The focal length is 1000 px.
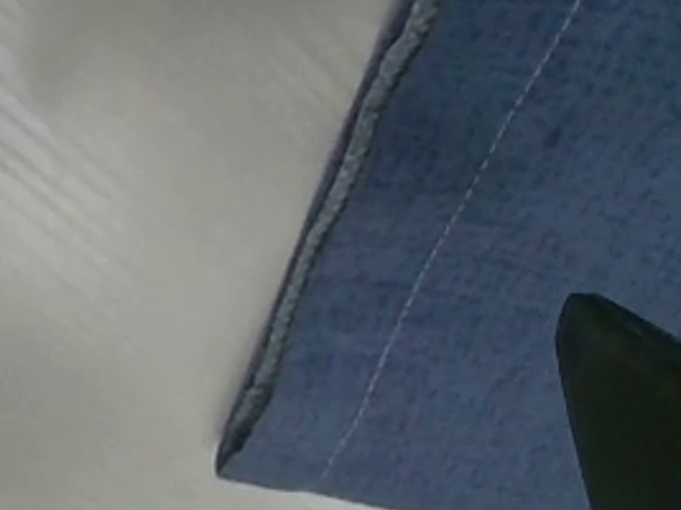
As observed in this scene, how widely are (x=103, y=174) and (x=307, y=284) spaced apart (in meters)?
0.043

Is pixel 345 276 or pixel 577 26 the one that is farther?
pixel 345 276

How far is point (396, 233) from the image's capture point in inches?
6.99

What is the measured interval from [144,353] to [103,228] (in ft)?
0.105

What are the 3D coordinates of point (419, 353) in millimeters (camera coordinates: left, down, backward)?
(-15, 19, -198)

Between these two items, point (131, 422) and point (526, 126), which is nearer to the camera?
point (526, 126)

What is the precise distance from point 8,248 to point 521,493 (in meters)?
0.124

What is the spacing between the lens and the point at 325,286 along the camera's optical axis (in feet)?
0.610

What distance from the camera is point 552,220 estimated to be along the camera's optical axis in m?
0.177

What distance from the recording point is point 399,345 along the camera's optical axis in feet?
0.643

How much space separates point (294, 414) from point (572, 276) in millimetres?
64

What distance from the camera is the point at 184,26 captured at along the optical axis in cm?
15.1

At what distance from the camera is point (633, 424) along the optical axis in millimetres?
122

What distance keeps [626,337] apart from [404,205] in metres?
0.057

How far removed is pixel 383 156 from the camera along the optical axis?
167 mm

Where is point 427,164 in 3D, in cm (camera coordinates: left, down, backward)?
(-1.4, -1.5, -16.9)

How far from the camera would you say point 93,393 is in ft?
0.670

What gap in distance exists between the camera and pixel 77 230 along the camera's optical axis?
176 millimetres

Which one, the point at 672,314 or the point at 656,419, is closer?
the point at 656,419

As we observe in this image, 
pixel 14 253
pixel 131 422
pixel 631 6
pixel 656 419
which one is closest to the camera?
pixel 656 419

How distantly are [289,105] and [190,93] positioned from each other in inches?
0.64

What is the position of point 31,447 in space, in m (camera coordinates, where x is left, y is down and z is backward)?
(0.066, 0.041, -0.214)

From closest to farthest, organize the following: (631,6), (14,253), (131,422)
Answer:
(631,6) < (14,253) < (131,422)
